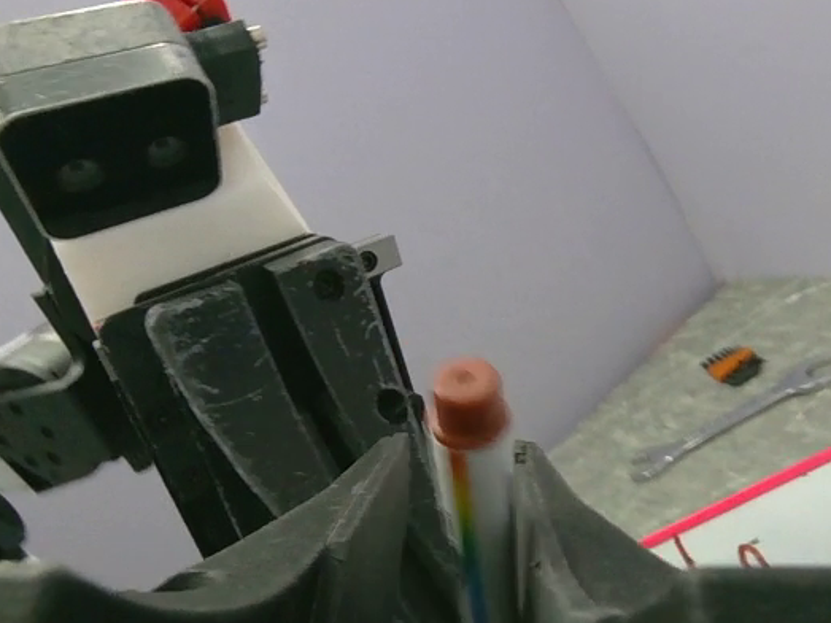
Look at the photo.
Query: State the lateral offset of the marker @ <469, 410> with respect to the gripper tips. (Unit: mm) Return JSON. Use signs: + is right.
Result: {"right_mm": 4}
